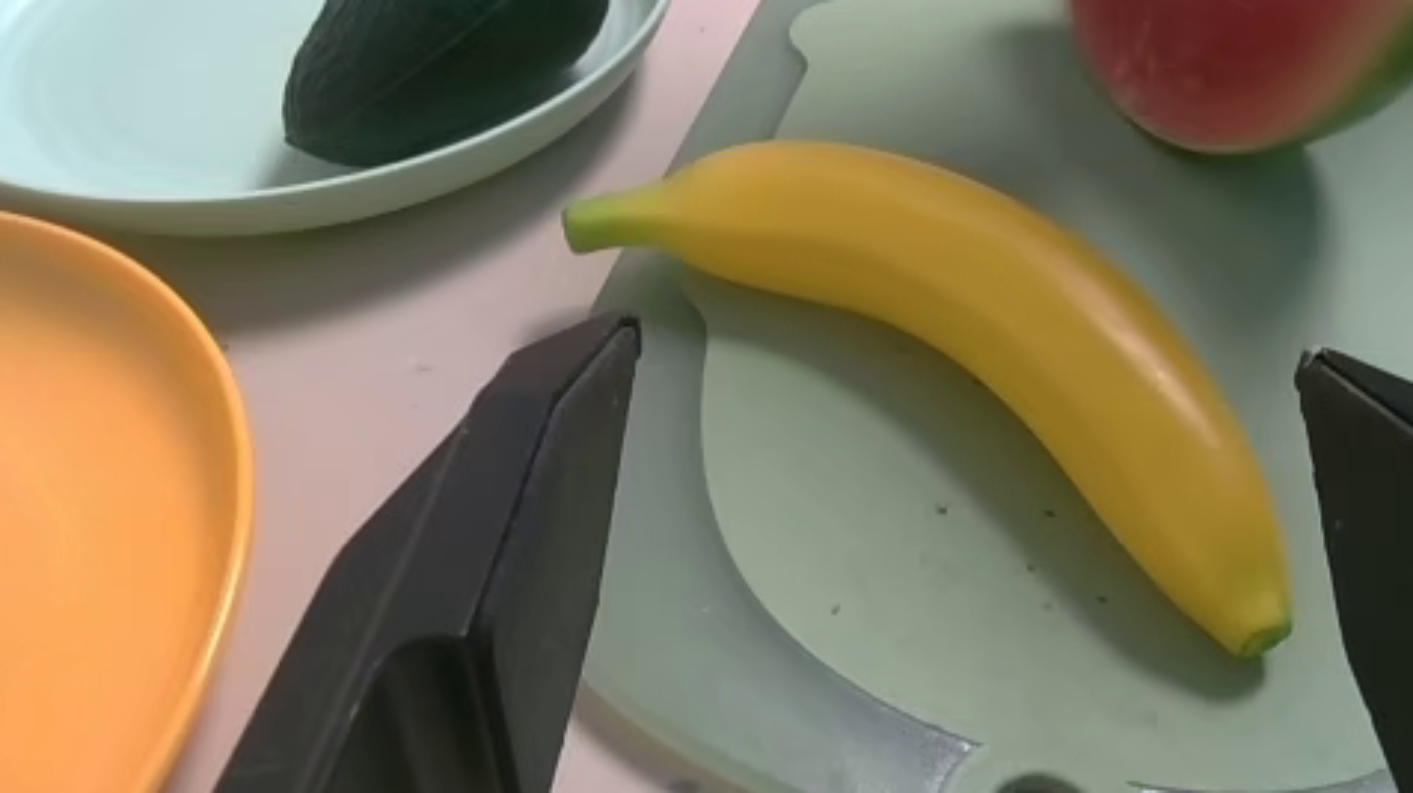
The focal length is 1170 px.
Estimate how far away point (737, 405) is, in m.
0.25
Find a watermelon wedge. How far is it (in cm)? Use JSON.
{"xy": [1239, 31], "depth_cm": 27.3}
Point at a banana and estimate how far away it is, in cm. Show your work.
Location: (894, 239)
Opposite edges: (696, 163), (1270, 515)
Span in the image = √((1270 - 696)² + (515 - 163)²) = 673 px
Actual span ≈ 14.0 cm
Distance from the camera = focal length × actual span / span in the image = 1170 × 14.0 / 673 = 24.3 cm
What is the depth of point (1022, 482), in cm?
23.7
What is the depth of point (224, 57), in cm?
31.8
